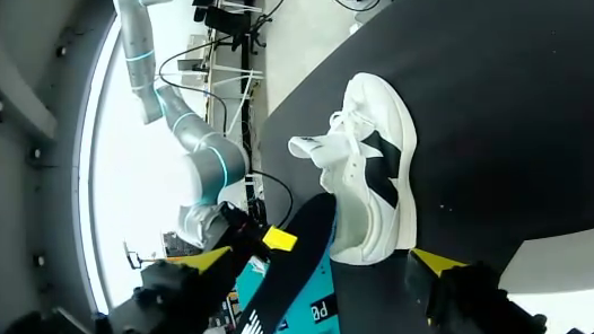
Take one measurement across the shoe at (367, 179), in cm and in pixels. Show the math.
Physical size ≈ 20.1 cm
Opposite edges: (341, 110), (394, 248)
Apparent size = √((394 - 341)² + (248 - 110)²) = 148 px
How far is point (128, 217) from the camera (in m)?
2.329
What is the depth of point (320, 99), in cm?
53.3
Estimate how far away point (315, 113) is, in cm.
55.3
